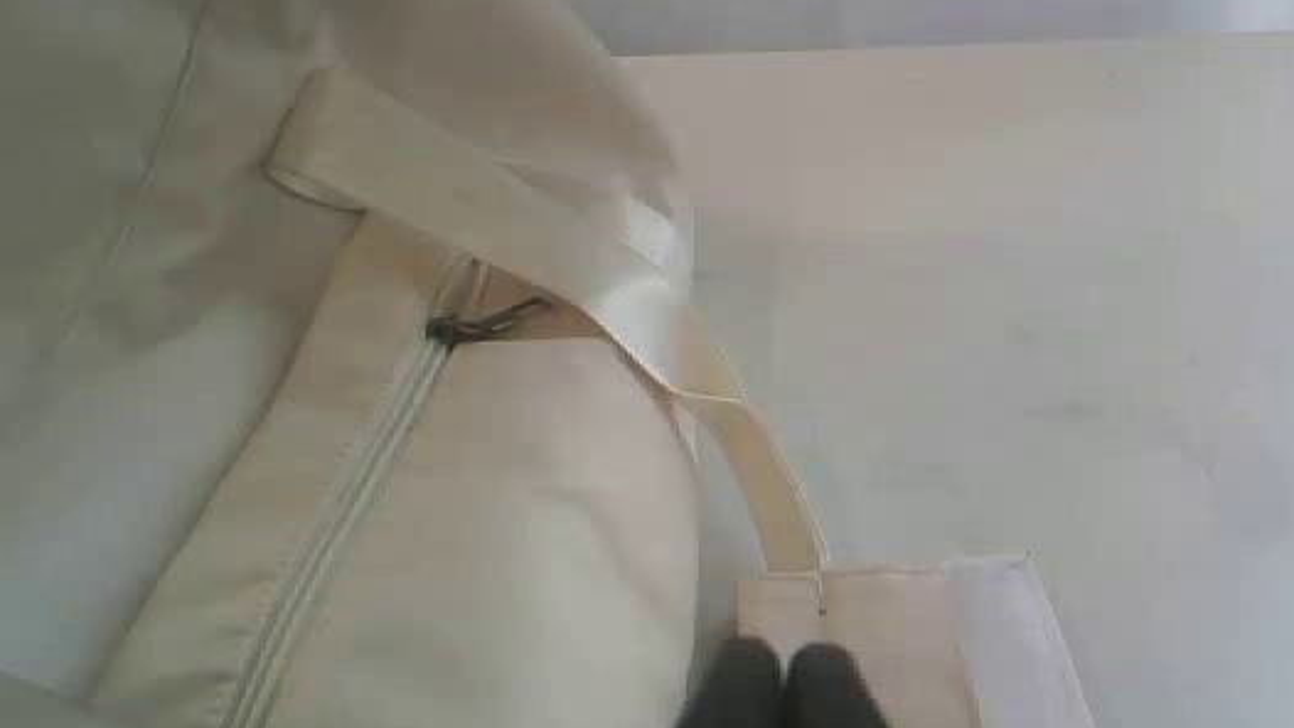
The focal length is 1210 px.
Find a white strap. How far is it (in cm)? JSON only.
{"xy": [353, 148], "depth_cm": 34.7}
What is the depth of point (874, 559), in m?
0.356
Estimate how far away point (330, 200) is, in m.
0.346
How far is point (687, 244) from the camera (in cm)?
43.2
